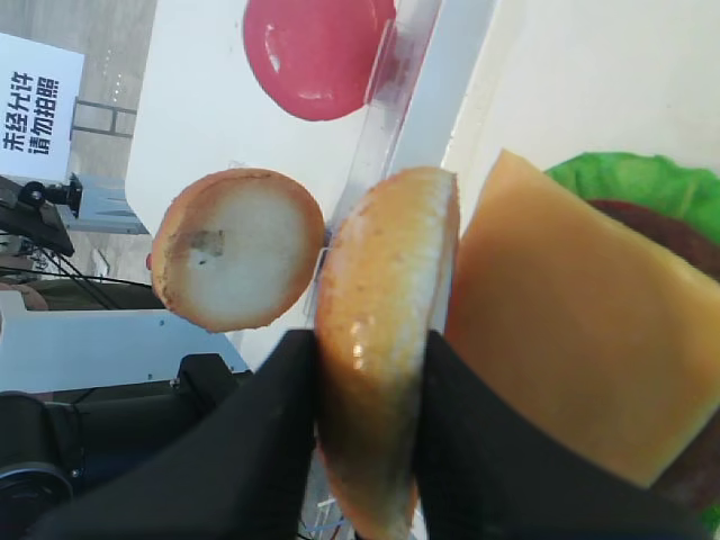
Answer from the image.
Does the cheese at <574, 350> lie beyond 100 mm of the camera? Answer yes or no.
Yes
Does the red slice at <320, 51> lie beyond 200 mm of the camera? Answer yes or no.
Yes
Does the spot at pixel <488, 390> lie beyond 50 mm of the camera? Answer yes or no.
Yes
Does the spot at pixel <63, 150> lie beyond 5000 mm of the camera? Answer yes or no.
No
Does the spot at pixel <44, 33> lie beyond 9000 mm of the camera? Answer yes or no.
No
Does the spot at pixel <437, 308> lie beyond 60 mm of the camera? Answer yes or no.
Yes
